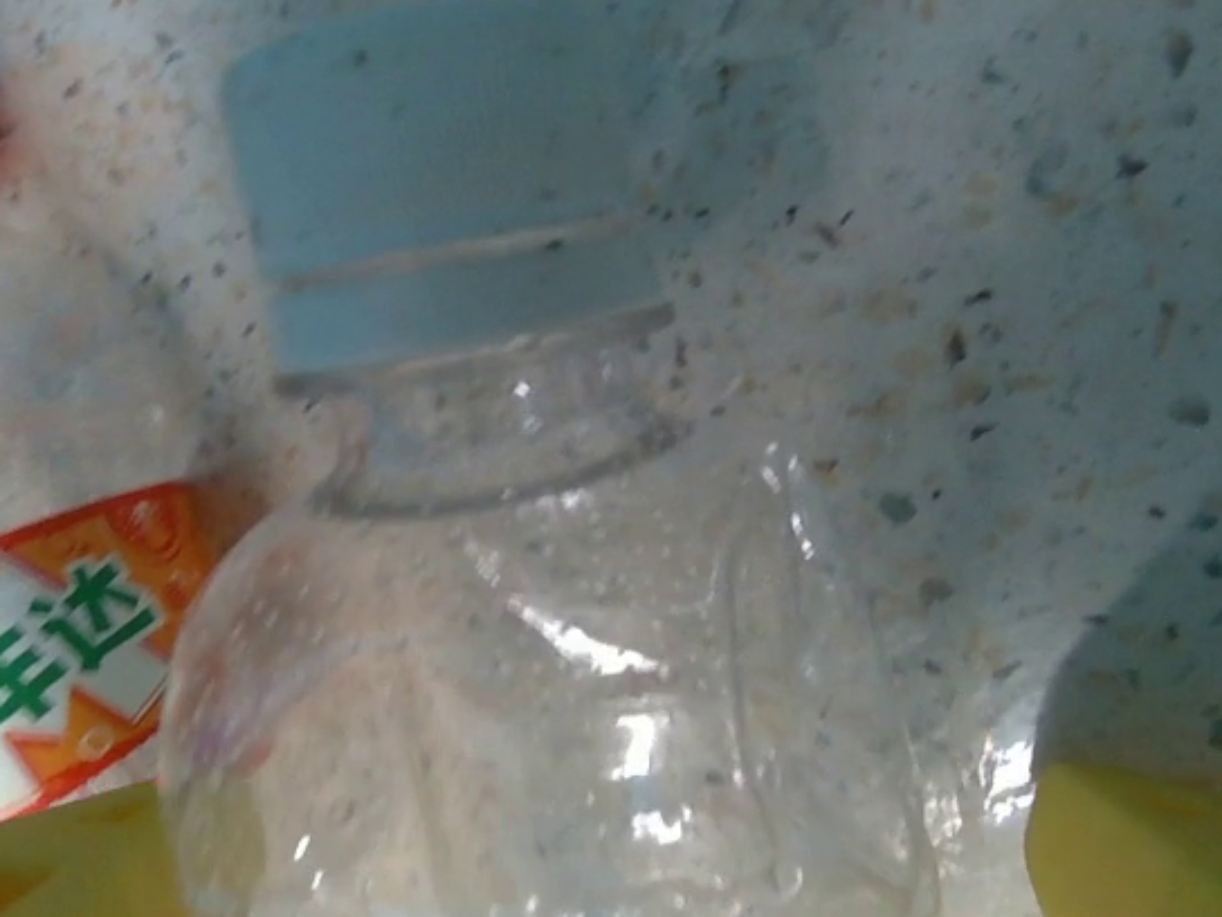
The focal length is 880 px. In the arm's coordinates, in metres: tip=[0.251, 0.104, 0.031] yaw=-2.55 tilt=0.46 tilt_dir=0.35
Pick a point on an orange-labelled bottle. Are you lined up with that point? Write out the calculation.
Orange-labelled bottle: pixel (19, 657)
Going straight down, the gripper lands at: (677, 759)
Offset right in the image: about -0.072 m
Offset up in the image: about 0.012 m
Image right, in the arm's axes = (cos(yaw), sin(yaw)) = (cos(-2.55), sin(-2.55)) = (-0.830, -0.558)
Image up, in the arm's axes = (-sin(yaw), cos(yaw)) = (0.558, -0.830)
Move = offset right * image right + offset up * image up = -0.072 * (-0.830, -0.558) + 0.012 * (0.558, -0.830) = (0.066, 0.030) m
Goal = tip + move = (0.251, 0.104) + (0.066, 0.030) = (0.317, 0.134) m
Distance to move = sqrt(0.066^2 + 0.030^2) = 0.072 m
Lined up (within 0.02 m)? 0.072 >= 0.02, so no
